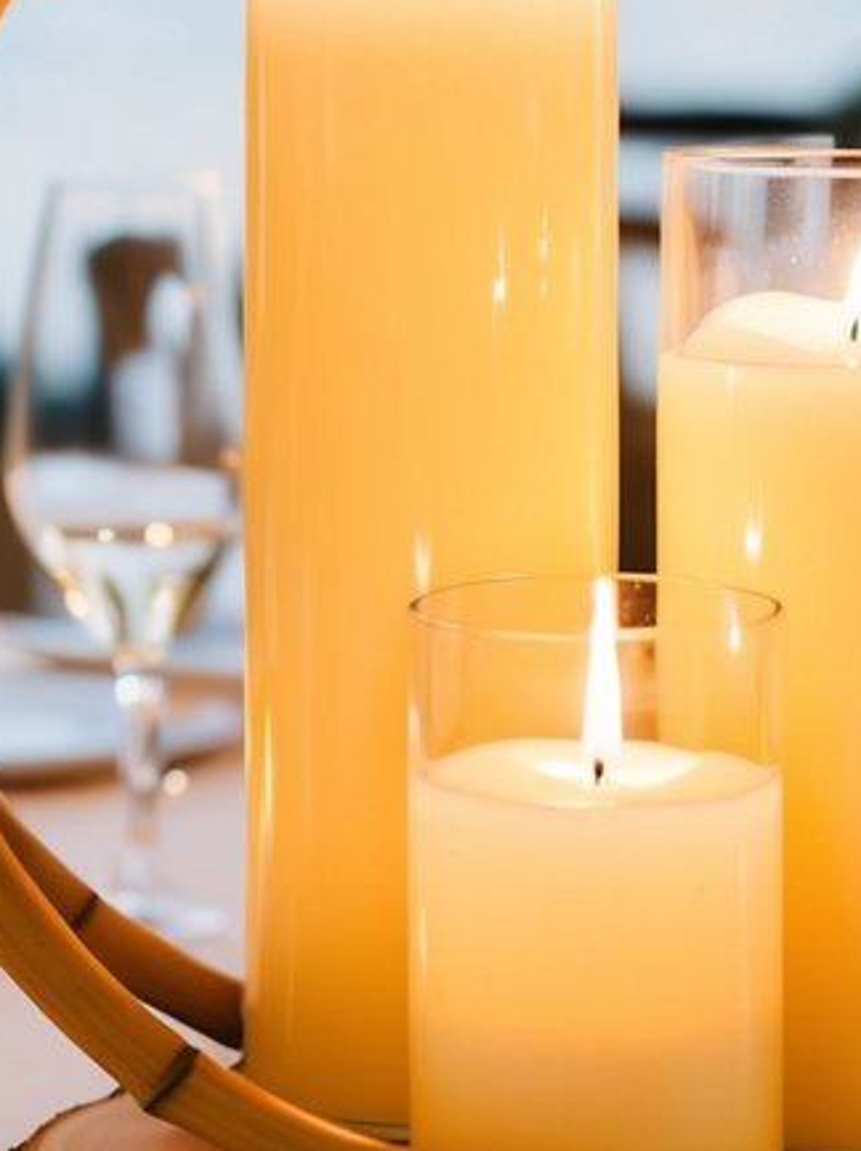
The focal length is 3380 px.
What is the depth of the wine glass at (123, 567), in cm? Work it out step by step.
Endpoints: (128, 179), (128, 913)
True size ≈ 27.5 cm
Apparent size = 913 − 179 = 734 px
Depth = focal length × true size ÷ apparent size = 3380 × 27.5 ÷ 734 = 126.6 cm
